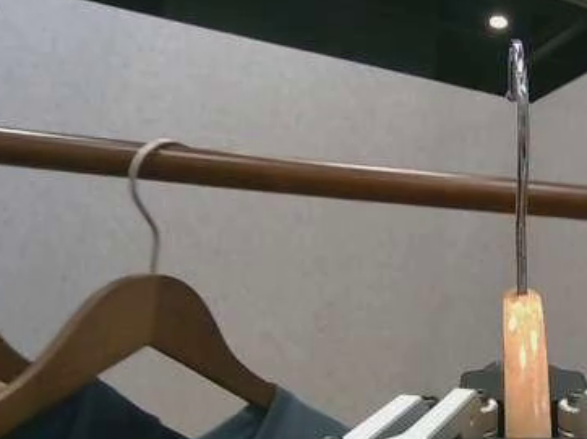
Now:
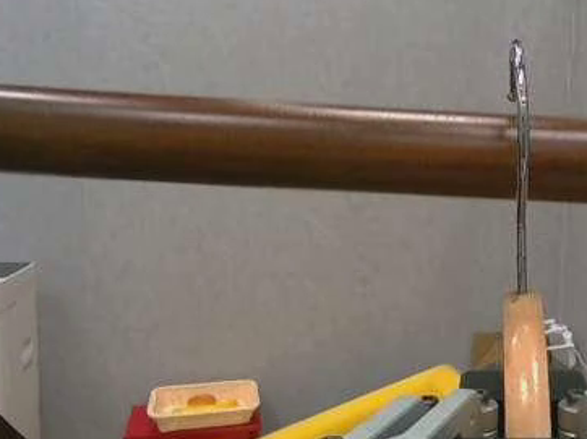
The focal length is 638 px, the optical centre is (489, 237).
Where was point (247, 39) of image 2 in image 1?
hidden
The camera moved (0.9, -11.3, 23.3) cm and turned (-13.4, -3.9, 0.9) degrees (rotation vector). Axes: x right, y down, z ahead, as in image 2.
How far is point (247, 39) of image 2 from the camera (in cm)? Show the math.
Match in image 1: hidden, so can't triangulate
Depth by eye: about 111.9 cm
